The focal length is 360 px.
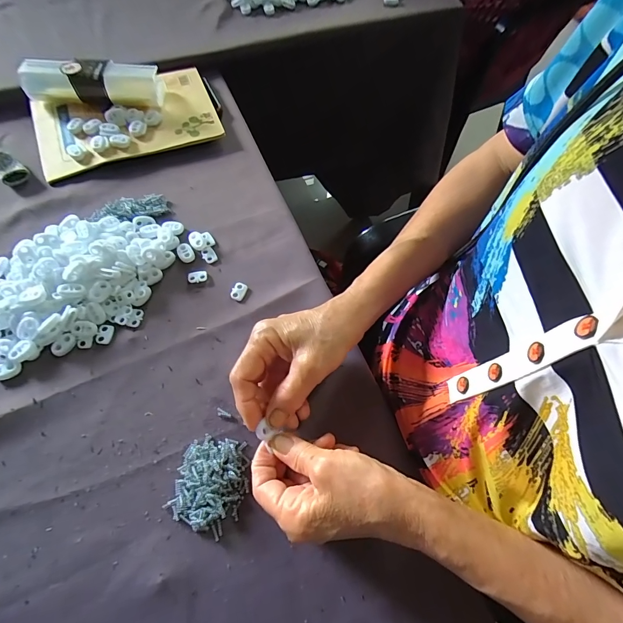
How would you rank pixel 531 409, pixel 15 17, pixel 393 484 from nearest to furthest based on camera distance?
pixel 531 409
pixel 393 484
pixel 15 17

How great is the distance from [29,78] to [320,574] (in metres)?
0.601

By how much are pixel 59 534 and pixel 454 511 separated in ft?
0.930

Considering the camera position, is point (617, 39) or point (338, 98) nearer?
point (617, 39)

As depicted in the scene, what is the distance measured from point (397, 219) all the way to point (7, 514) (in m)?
0.459

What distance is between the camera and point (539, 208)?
0.192 metres

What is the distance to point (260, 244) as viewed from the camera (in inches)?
15.38

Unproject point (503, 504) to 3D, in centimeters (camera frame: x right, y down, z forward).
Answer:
(12.7, 12.8, 23.8)

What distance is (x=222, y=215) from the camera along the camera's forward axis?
1.326ft

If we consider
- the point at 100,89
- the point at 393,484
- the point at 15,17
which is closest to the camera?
the point at 393,484

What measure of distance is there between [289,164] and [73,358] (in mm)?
547

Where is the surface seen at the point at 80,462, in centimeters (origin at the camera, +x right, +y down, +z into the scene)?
(-18.5, 12.1, 28.9)

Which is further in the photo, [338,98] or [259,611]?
[338,98]

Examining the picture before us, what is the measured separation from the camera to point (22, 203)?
0.403 metres

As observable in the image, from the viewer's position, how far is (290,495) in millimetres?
240

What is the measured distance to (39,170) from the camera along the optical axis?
420mm

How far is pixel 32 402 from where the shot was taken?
12.06 inches

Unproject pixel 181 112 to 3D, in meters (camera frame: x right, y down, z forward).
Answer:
(-0.162, -0.247, 0.457)

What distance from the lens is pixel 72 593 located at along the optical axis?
0.254 metres

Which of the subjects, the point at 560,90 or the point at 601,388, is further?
the point at 560,90

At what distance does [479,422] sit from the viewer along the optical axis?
0.741ft

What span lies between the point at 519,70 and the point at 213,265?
0.848m

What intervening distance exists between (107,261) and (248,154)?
0.215 meters
